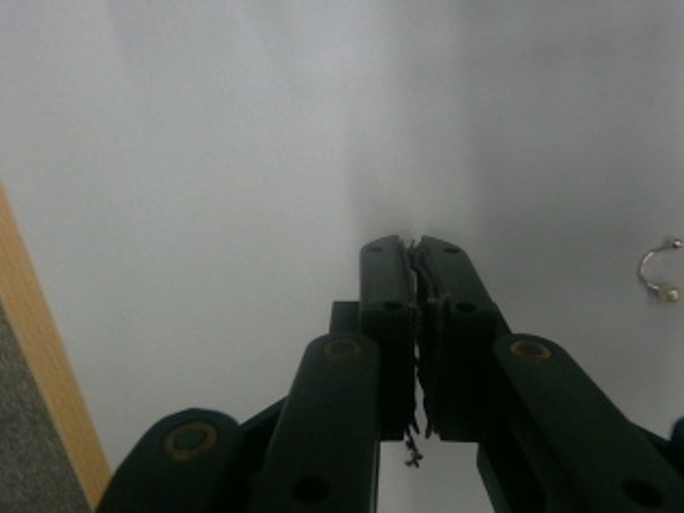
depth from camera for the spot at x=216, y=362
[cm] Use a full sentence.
Looking through the camera, the spot at x=216, y=362 is about 12.4cm away.
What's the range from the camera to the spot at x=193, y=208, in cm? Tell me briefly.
The camera is separated from the spot at x=193, y=208 by 11.2cm.
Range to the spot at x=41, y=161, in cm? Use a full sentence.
The z-distance from the camera to the spot at x=41, y=161 is 11.0cm.
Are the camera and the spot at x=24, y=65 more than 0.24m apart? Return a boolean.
False
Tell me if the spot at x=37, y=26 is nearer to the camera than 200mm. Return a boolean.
True
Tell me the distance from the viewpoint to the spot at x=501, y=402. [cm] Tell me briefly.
The spot at x=501, y=402 appears at a camera distance of 6.8cm.
